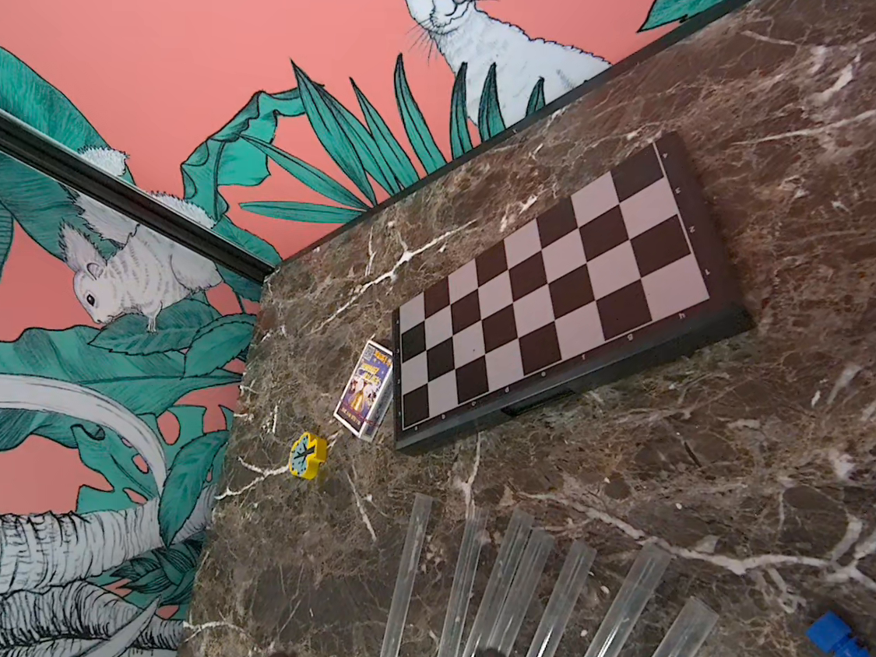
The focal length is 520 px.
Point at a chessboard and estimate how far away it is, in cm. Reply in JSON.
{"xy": [606, 287], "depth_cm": 36.7}
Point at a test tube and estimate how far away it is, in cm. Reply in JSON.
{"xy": [423, 501], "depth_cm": 46.3}
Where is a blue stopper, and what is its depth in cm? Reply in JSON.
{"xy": [829, 631], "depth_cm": 24.2}
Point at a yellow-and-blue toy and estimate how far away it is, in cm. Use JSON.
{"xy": [310, 449], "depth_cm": 60.3}
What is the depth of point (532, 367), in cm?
39.1
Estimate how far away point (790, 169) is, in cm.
32.9
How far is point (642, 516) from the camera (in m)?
0.330
